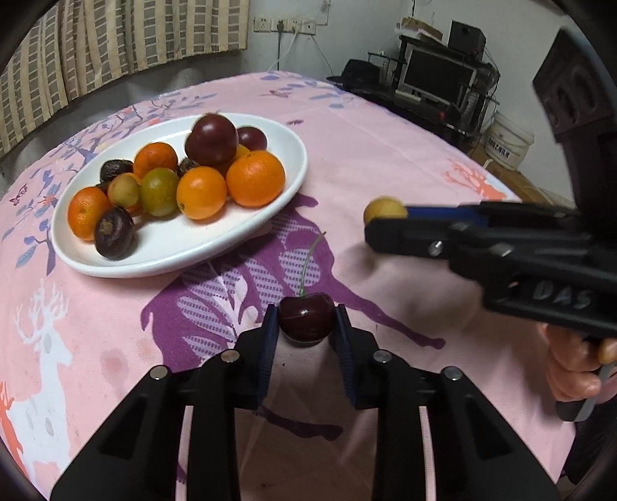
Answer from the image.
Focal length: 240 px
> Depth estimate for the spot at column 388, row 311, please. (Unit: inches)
5.5 inches.
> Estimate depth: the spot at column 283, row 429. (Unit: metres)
0.093 metres.
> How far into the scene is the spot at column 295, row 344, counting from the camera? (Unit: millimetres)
124 millimetres.
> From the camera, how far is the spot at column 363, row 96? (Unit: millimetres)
977 millimetres.
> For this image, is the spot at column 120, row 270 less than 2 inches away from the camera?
No.
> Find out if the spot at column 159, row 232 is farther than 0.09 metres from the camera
Yes.
